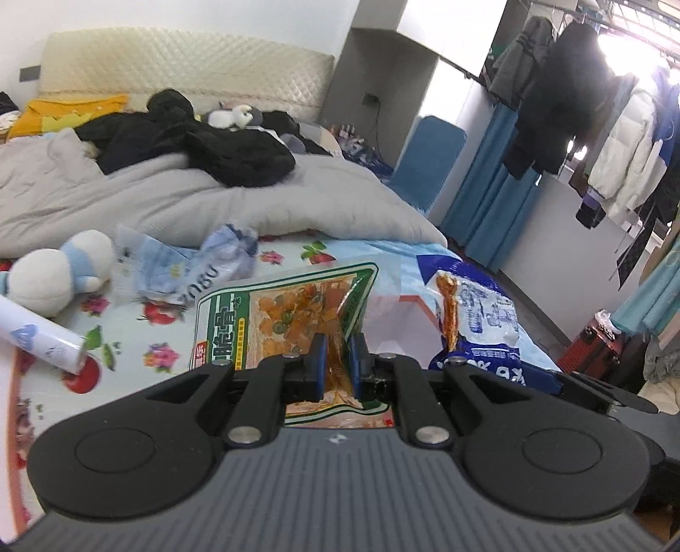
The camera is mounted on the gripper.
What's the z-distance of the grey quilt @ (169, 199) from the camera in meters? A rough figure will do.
0.6 meters
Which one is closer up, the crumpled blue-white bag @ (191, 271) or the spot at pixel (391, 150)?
The crumpled blue-white bag @ (191, 271)
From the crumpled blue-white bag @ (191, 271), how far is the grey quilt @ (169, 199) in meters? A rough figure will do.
0.2 meters
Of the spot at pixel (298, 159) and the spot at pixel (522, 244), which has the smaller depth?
The spot at pixel (298, 159)
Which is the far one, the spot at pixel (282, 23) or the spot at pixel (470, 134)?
The spot at pixel (470, 134)
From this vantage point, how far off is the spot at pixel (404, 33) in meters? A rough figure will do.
1.3 meters
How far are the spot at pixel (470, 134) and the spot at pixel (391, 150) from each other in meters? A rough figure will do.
0.7 meters
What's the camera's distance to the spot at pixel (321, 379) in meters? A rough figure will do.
0.1 meters
